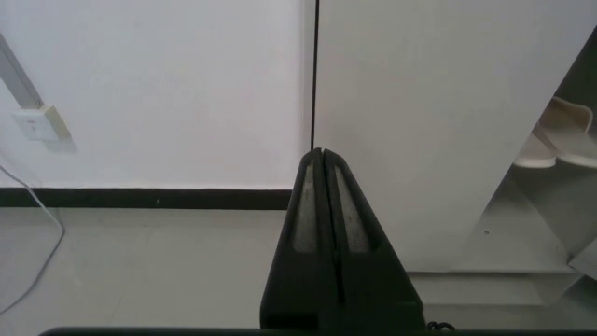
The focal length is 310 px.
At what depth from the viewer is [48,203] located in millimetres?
939

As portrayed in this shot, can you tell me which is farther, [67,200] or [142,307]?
[67,200]

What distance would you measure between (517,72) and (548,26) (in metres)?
0.048

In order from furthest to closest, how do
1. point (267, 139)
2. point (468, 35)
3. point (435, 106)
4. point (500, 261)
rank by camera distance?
1. point (267, 139)
2. point (500, 261)
3. point (435, 106)
4. point (468, 35)

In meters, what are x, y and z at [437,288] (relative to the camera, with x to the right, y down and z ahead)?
(0.347, 0.284, 0.744)

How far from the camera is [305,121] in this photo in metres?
0.380

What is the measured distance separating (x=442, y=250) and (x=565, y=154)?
0.249m

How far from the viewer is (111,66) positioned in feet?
2.190

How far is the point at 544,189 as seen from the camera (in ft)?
2.347

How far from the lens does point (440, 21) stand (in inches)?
11.92

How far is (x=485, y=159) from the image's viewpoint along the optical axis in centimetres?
41.6

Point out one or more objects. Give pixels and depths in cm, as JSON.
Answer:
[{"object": "wall", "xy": [168, 84], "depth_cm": 69.3}, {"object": "floor", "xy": [139, 271], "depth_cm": 80.2}]

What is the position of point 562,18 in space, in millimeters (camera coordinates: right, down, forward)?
(266, -154, 301)

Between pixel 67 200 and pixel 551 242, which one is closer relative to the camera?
pixel 551 242

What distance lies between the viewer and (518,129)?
0.384 meters

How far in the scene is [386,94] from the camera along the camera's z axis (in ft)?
1.163

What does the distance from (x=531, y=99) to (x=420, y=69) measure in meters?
0.146

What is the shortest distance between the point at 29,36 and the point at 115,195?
1.479 ft
